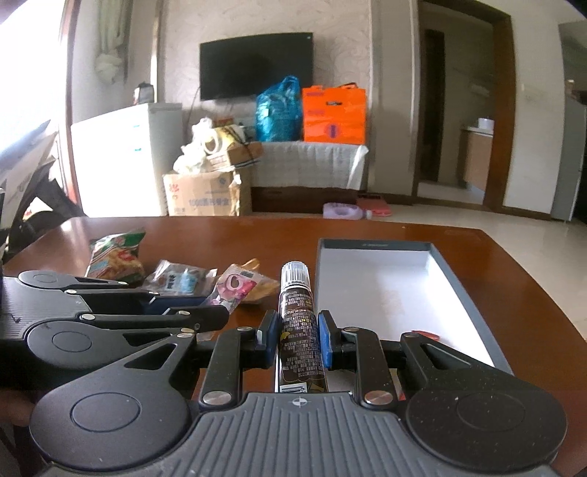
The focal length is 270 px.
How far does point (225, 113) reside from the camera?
201.0 cm

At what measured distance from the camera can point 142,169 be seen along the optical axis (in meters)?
1.62

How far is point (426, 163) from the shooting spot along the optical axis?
316.5 cm

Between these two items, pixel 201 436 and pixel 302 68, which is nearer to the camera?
pixel 201 436

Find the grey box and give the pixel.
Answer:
(455, 289)

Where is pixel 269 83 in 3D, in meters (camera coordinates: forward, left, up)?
(1.815, 0.236, 1.288)

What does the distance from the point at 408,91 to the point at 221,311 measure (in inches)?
88.15

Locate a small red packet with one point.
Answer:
(425, 334)

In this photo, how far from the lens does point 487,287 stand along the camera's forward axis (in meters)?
0.34

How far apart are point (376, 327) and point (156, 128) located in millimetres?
1938

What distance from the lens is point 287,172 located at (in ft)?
5.88

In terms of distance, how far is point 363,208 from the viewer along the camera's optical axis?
1867mm

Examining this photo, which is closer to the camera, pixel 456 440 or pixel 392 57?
pixel 456 440

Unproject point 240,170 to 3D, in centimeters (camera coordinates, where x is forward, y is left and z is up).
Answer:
(150.6, 34.6, 46.0)

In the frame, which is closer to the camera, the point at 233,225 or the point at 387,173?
the point at 233,225

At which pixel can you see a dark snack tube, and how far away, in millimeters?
[298,323], 134 millimeters

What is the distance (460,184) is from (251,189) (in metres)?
2.77

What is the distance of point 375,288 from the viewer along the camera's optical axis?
1.126ft

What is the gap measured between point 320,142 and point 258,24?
1.24m

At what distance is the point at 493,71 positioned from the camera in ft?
7.84
